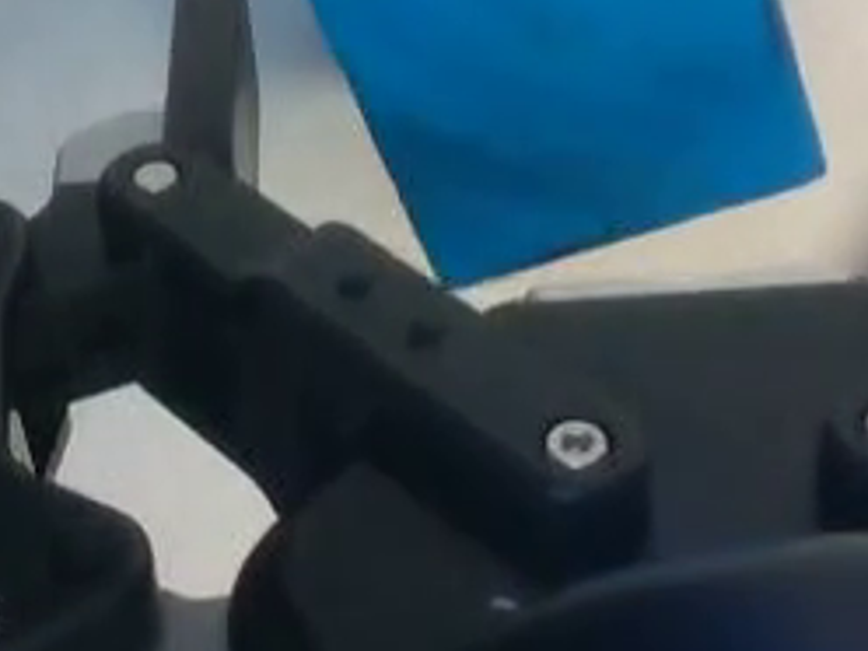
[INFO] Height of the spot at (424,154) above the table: 50 millimetres.
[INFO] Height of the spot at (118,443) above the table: 0 millimetres.
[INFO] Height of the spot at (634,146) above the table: 51 millimetres.
